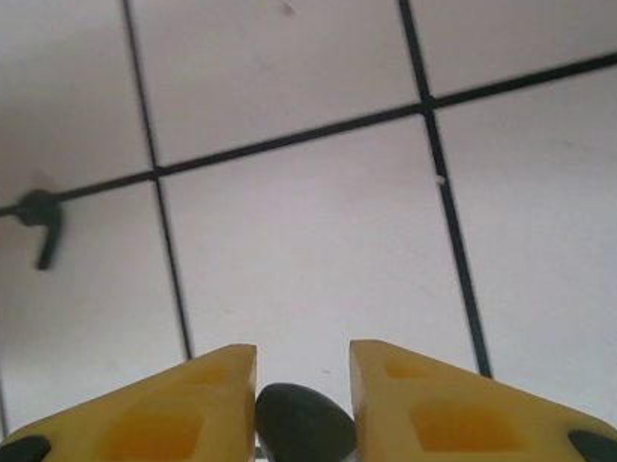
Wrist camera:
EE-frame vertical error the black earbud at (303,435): 10 millimetres down
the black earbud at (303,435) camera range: 94 millimetres
